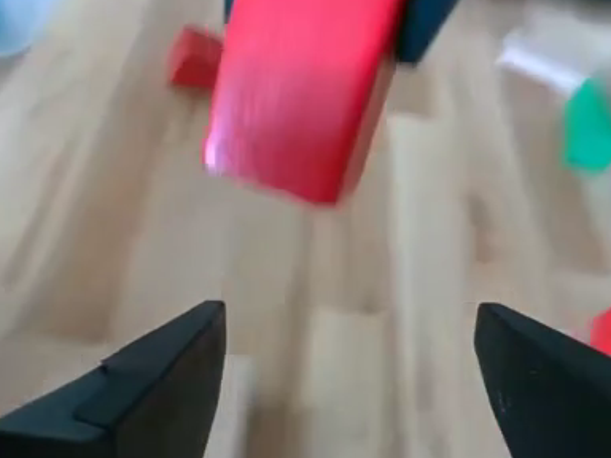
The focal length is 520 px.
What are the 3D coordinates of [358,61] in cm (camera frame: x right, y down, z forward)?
(1.0, -3.1, 9.6)

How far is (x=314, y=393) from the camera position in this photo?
22.6cm

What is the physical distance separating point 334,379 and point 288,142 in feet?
0.507

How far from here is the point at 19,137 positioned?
27.3cm

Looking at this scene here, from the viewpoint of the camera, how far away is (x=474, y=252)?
285 millimetres

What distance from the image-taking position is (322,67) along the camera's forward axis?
9.8 cm

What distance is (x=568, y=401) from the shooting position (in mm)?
75

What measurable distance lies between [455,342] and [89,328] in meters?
0.171

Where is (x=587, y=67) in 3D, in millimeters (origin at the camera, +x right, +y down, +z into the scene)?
(227, -130, 410)

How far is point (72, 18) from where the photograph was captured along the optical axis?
0.331 m

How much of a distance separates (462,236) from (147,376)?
246mm

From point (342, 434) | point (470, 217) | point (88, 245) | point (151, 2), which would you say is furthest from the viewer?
point (151, 2)

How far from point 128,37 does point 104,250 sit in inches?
6.23

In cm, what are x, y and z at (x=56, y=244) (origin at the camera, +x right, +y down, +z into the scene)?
(-11.7, 0.7, 24.4)

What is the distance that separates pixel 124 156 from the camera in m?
0.279

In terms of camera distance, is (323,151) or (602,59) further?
(602,59)

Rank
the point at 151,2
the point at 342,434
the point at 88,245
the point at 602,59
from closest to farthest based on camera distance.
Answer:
the point at 342,434 < the point at 88,245 < the point at 151,2 < the point at 602,59

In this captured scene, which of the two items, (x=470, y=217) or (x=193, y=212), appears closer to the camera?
(x=193, y=212)

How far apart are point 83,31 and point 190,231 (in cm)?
16.4

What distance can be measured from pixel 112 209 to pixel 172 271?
47 millimetres

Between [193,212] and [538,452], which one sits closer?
[538,452]

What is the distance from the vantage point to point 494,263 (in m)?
0.283

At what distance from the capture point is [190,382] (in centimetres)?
8.2
